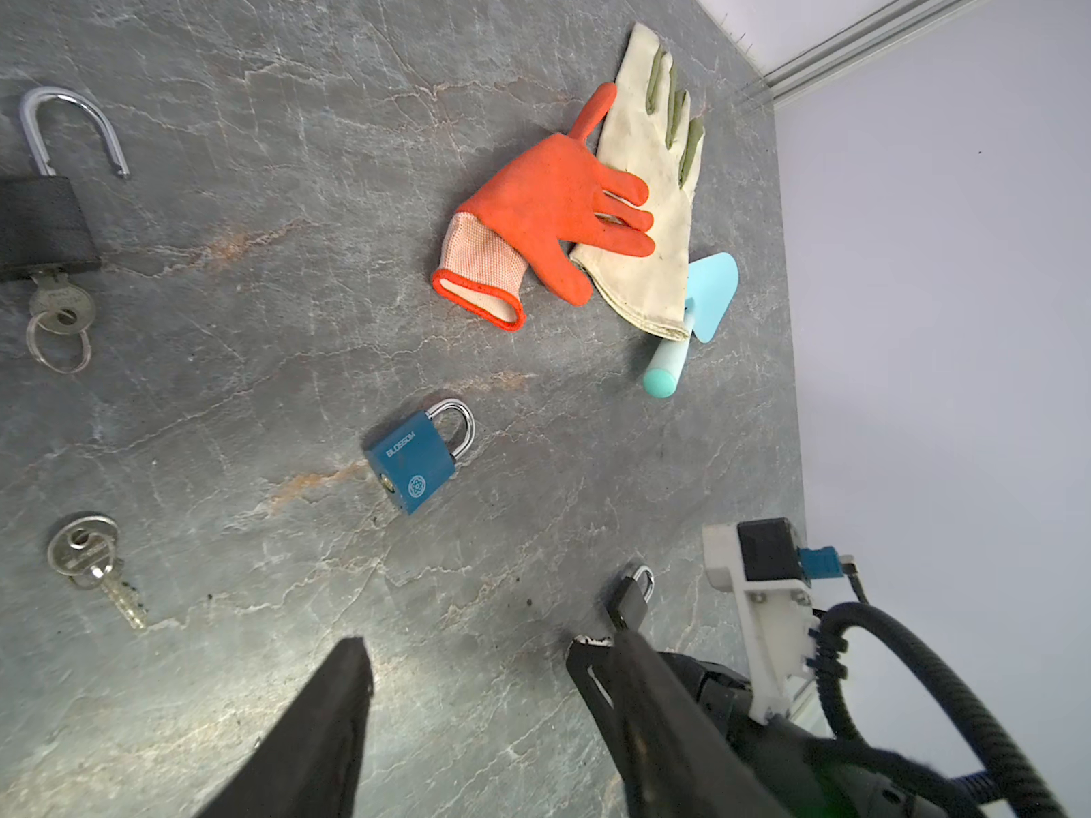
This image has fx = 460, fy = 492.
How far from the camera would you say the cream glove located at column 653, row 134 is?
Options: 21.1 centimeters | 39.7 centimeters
39.7 centimeters
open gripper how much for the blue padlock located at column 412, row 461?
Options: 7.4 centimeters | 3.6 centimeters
3.6 centimeters
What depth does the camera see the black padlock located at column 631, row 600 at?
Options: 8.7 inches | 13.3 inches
13.3 inches
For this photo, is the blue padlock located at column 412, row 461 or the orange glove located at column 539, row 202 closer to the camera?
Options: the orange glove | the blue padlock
the blue padlock
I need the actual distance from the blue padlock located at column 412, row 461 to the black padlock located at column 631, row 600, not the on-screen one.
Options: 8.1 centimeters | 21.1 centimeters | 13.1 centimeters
21.1 centimeters
